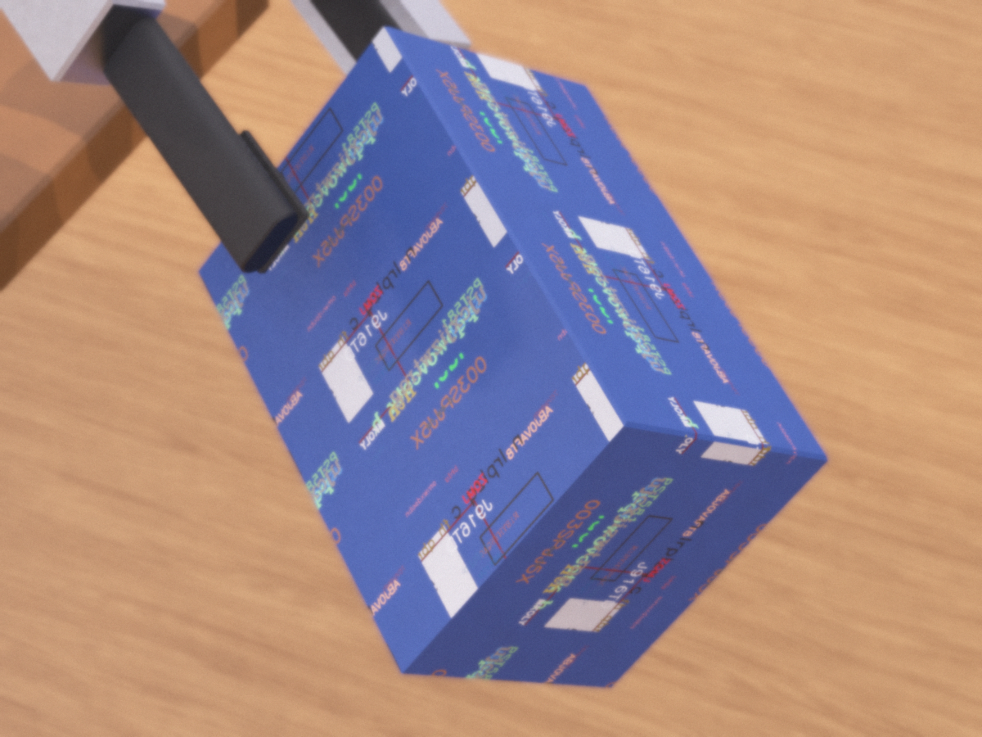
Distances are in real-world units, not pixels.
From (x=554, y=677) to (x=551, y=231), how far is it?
0.327ft

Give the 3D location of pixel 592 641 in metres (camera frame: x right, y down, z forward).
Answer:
(0.022, 0.059, 0.600)

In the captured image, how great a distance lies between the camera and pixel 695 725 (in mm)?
1650

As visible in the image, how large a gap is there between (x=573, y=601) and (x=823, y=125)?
5.147 ft

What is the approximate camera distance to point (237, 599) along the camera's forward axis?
1723 millimetres

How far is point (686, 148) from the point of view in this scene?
82.29 inches

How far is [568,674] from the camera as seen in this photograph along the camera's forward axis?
1.990 ft

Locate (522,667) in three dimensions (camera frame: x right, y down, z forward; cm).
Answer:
(0.7, 6.5, 59.5)

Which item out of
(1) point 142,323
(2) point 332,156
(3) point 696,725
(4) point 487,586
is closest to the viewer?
(4) point 487,586

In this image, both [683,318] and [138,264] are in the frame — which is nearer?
[683,318]

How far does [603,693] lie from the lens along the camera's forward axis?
5.472 ft

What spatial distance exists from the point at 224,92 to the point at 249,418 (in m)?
0.380

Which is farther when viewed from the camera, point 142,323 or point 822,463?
point 142,323

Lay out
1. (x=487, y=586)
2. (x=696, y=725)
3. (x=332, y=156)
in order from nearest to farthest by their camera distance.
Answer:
1. (x=487, y=586)
2. (x=332, y=156)
3. (x=696, y=725)

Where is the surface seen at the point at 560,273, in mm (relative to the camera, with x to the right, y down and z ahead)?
(14, -20, 569)

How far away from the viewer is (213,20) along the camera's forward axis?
3.480 feet

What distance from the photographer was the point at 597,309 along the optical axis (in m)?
0.568

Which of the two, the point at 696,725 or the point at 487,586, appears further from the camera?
the point at 696,725

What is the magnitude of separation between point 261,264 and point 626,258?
7.9 cm

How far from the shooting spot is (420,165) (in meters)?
0.591

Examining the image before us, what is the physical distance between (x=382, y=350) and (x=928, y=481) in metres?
1.265

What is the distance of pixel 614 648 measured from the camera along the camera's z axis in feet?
1.991

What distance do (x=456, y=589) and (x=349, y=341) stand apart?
0.215 ft
